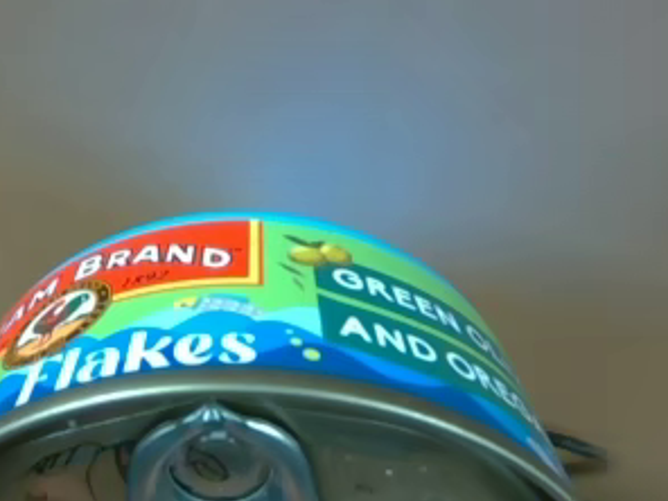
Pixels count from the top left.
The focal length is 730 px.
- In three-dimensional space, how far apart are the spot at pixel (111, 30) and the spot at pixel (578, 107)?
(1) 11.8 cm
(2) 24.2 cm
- 1
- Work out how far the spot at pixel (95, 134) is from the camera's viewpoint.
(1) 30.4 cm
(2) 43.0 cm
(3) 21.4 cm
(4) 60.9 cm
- 3
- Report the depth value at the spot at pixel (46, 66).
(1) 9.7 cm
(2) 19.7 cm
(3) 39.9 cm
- 2
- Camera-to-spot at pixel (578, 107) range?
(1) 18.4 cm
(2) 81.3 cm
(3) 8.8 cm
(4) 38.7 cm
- 1
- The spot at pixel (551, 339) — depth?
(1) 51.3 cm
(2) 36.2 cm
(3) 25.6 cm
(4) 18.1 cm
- 3
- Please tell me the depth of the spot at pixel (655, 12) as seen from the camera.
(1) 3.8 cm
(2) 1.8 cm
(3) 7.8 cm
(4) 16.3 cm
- 4
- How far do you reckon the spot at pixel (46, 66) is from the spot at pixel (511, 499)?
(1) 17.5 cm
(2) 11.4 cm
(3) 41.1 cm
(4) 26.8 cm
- 1
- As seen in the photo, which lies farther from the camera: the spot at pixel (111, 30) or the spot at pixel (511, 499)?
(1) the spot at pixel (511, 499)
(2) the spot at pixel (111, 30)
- 2
